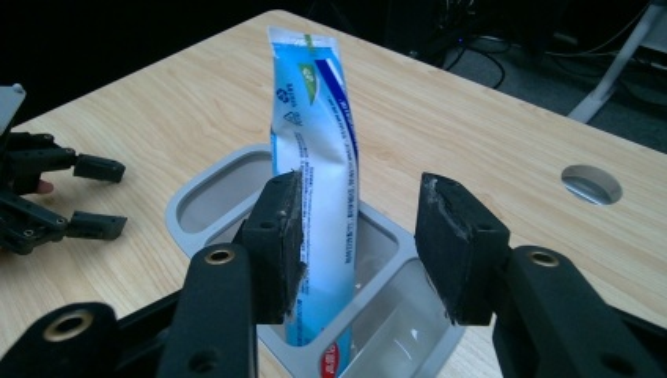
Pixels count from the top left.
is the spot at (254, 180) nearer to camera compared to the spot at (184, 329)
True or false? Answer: false
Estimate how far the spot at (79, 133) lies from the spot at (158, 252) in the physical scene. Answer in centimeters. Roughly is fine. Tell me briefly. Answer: Best guess: 22 cm.
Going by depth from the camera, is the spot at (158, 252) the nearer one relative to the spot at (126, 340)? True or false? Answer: false
